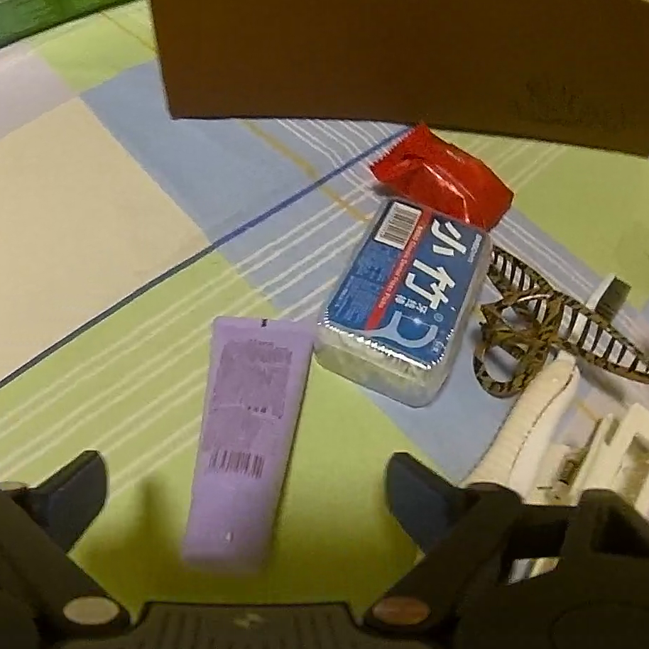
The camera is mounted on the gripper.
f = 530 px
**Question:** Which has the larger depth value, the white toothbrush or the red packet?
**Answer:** The red packet.

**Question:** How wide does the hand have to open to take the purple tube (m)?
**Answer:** 0.033 m.

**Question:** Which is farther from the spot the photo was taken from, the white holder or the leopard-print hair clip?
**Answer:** The leopard-print hair clip.

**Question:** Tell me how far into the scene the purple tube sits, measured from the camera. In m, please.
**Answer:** 0.189 m.

